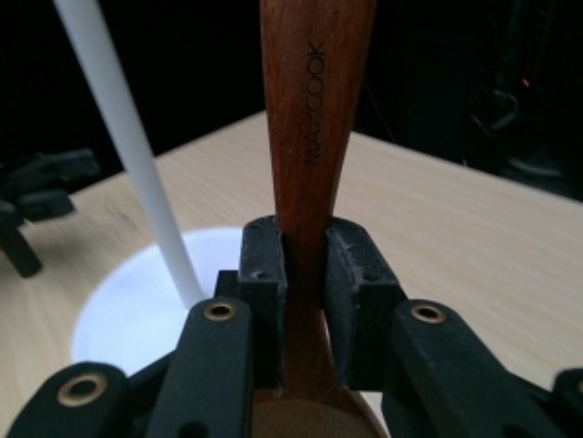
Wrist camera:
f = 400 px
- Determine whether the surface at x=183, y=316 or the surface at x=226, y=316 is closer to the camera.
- the surface at x=226, y=316
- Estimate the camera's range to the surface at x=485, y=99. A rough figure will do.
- 1479mm
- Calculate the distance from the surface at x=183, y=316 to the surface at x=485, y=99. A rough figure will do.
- 1493mm
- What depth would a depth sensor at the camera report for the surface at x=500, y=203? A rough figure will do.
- 405mm
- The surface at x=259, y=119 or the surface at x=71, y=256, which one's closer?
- the surface at x=71, y=256
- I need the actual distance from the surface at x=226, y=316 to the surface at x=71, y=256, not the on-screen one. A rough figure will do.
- 423mm
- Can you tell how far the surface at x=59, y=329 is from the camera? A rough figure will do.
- 336mm
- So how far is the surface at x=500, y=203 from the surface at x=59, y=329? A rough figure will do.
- 432mm
